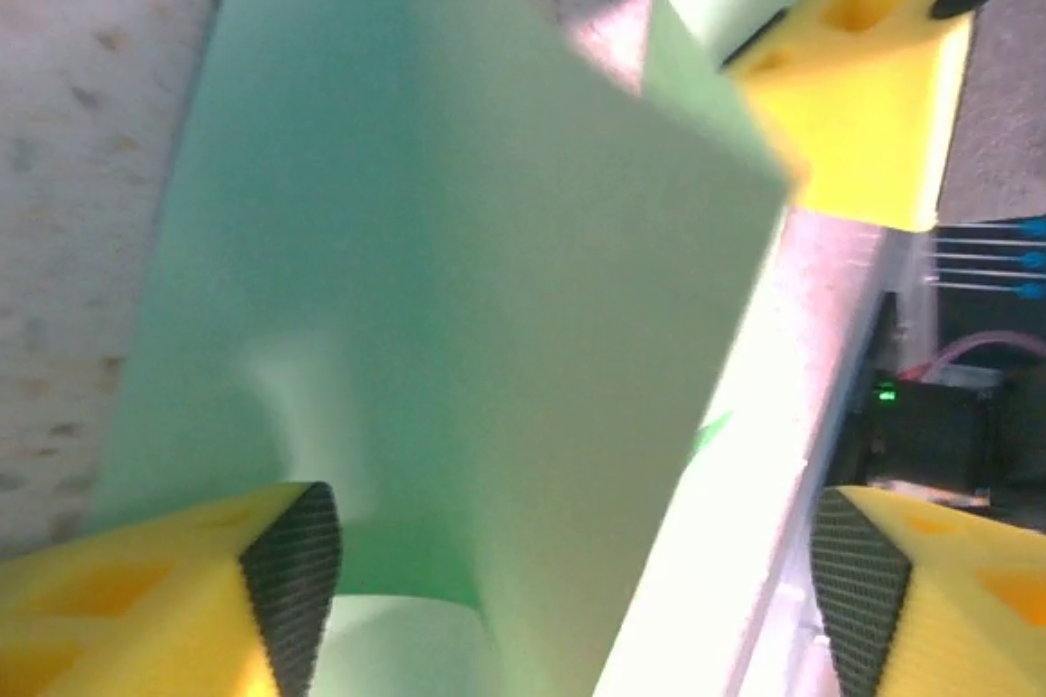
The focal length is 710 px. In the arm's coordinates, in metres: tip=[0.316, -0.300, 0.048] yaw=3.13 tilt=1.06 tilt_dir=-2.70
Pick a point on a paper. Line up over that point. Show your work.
Paper: pixel (373, 232)
Going straight down, the gripper lands at: (393, 469)
Gap right in the picture ≈ -0.002 m
Gap up in the picture ≈ 0.037 m
Picture right, in the arm's axes = (cos(yaw), sin(yaw)) = (cos(3.13), sin(3.13)) = (-1.000, 0.012)
Picture up, in the arm's axes = (-sin(yaw), cos(yaw)) = (-0.012, -1.000)
Move = gap right × picture right + gap up × picture up = -0.002 × (-1.000, 0.012) + 0.037 × (-0.012, -1.000) = (0.002, -0.037) m
Target = tip + move = (0.316, -0.300) + (0.002, -0.037) = (0.318, -0.337) m
Distance to move = √(0.002² + (-0.037)²) = 0.037 m
Lined up before moving (within 0.02 m)? 0.037 ≥ 0.02, so no
